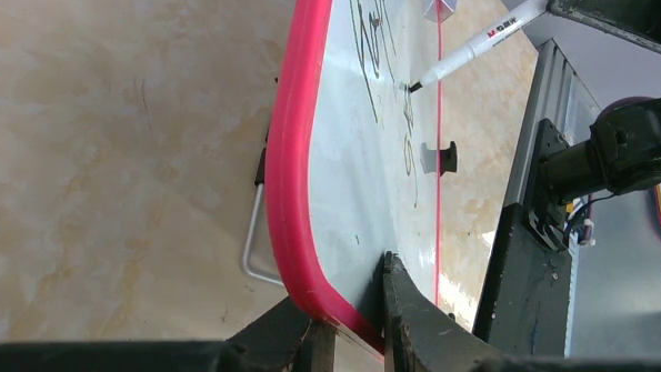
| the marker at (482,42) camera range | 213 millimeters |
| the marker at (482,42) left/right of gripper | right |
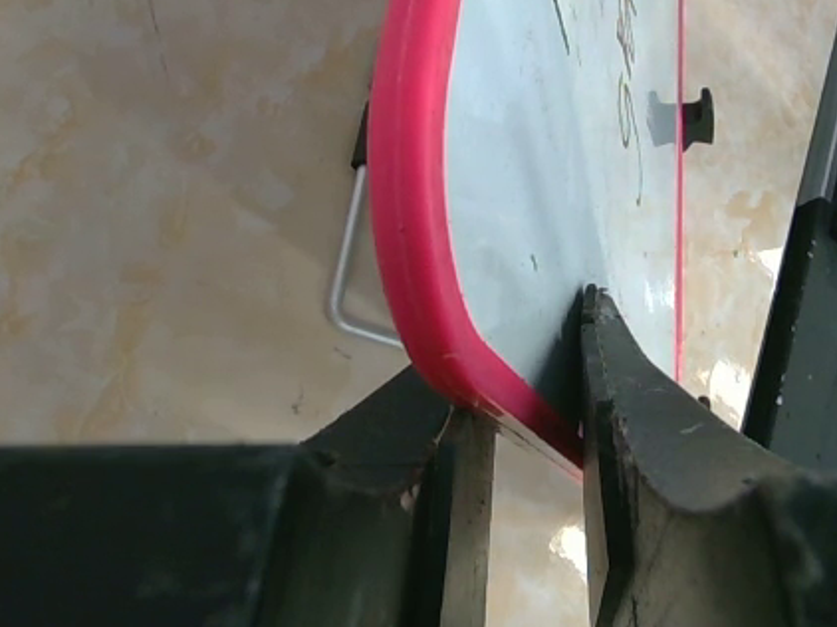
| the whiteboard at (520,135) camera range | 105 millimeters |
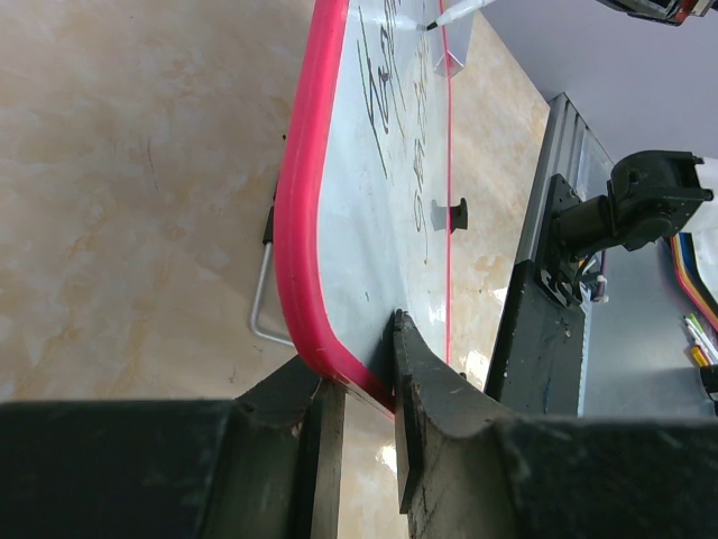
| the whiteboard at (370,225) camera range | 116 millimeters |
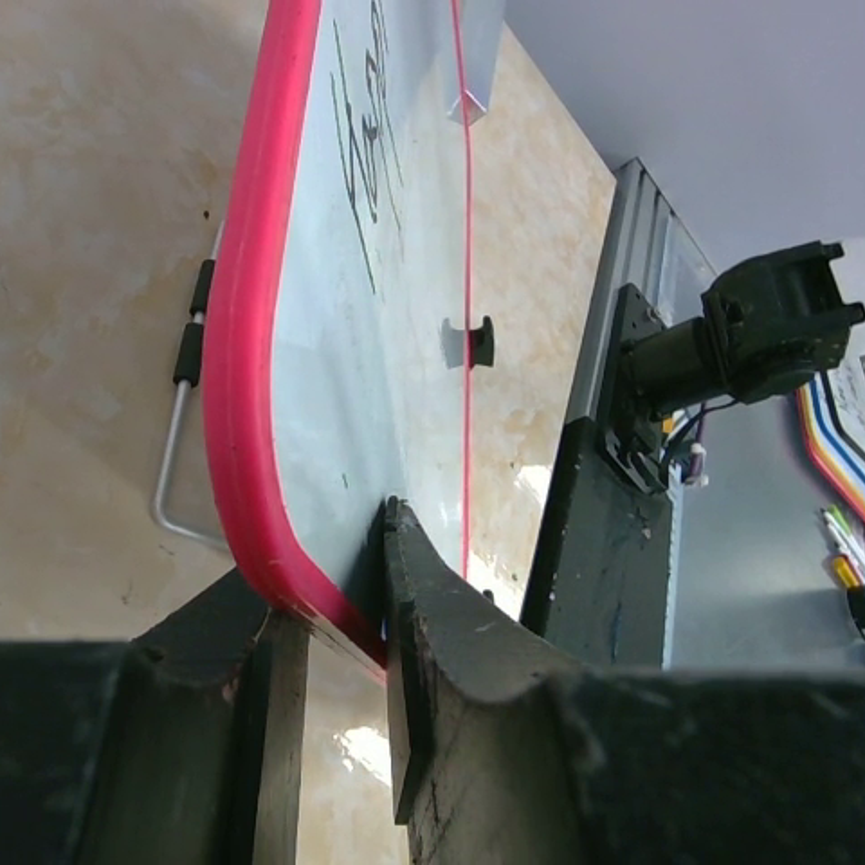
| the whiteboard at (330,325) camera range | 102 millimeters |
